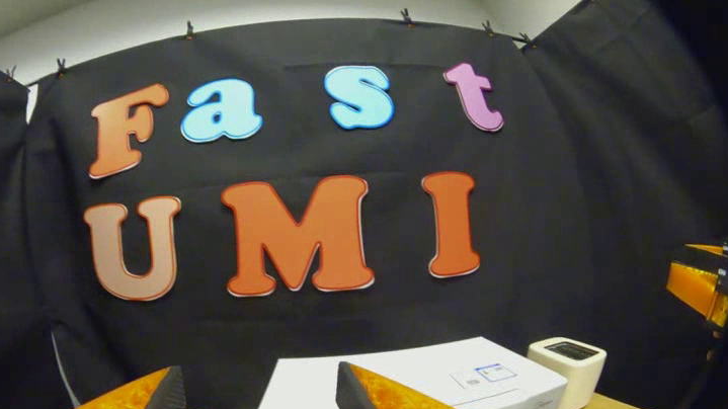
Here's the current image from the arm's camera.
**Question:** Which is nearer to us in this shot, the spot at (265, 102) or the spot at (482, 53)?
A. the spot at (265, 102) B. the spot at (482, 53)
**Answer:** A. the spot at (265, 102)

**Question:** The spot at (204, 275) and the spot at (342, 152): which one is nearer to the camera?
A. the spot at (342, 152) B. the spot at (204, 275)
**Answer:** B. the spot at (204, 275)

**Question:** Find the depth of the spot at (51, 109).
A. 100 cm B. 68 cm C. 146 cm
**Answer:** B. 68 cm

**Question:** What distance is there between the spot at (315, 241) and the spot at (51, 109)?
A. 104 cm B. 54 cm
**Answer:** A. 104 cm

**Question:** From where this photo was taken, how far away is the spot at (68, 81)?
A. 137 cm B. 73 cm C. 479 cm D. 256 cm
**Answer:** B. 73 cm

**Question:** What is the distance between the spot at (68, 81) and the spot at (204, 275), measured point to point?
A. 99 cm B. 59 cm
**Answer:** A. 99 cm

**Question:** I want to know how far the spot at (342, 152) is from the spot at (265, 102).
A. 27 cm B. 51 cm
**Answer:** A. 27 cm

